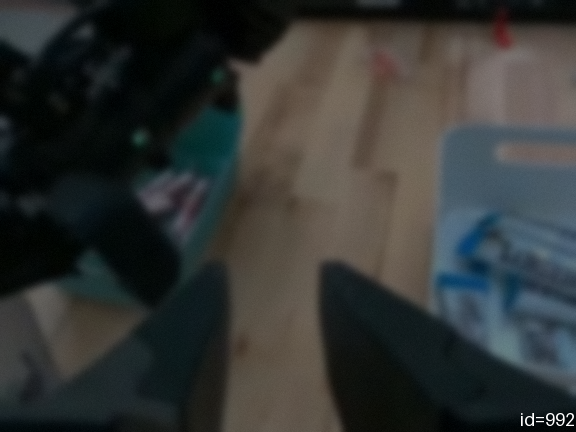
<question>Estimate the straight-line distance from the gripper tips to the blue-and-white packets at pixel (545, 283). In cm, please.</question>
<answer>approx. 33.6 cm</answer>
